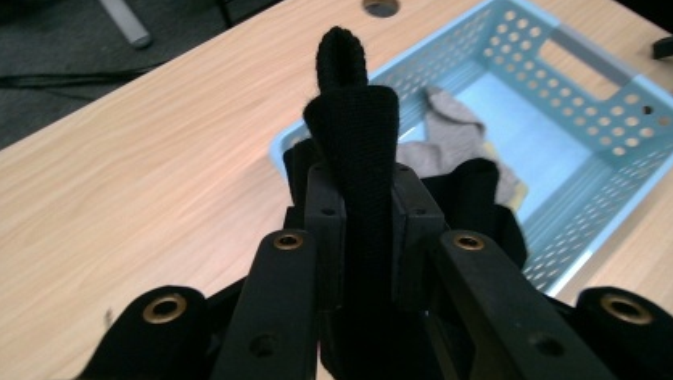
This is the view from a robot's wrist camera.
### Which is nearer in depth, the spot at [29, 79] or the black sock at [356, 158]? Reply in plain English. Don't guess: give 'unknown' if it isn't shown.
It's the black sock at [356, 158].

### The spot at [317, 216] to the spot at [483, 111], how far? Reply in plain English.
Approximately 35.2 centimeters.

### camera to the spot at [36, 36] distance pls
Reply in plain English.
The camera is 128.8 centimeters from the spot at [36, 36].

